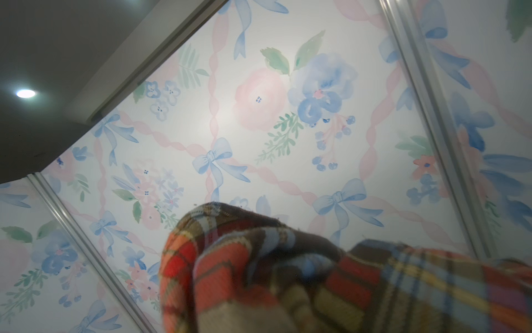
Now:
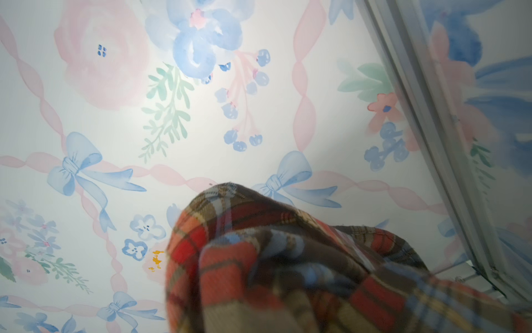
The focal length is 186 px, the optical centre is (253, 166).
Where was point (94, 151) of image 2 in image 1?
[229, 150]
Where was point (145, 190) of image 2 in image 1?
[249, 181]
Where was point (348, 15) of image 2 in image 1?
[408, 107]
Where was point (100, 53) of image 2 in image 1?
[257, 100]
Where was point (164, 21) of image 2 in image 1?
[299, 92]
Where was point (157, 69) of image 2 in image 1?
[285, 114]
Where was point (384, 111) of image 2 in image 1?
[425, 166]
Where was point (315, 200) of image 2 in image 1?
[364, 216]
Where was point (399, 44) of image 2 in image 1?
[438, 130]
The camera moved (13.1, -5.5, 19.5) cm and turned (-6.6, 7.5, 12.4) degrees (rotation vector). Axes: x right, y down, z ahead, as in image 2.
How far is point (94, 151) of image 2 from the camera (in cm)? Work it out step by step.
Same point in image 1: (229, 150)
Lens distortion: small
Corrected for the turn = (229, 150) rotated by (6.6, -7.5, -12.4) degrees = (198, 136)
Disparity in x = 198 - 94 = 104 px
Pixels from centre = 198 - 253 = -55 px
Depth = (focal length * move right - pixels from centre * move ahead) / disparity = (186 * 13.1 - (-55) * 19.5) / 104 = (2436.6 - (-1072.5)) / 104 = 3509.1 / 104 = 33.7 cm
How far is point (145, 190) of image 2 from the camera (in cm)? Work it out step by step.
Same point in image 1: (249, 181)
Lens distortion: small
Corrected for the turn = (249, 181) rotated by (6.6, -7.5, -12.4) degrees = (226, 163)
Disparity in x = 226 - 145 = 81 px
Pixels from centre = 226 - 253 = -27 px
Depth = (focal length * move right - pixels from centre * move ahead) / disparity = (186 * 13.1 - (-27) * 19.5) / 81 = (2436.6 - (-526.5)) / 81 = 2963.1 / 81 = 36.6 cm
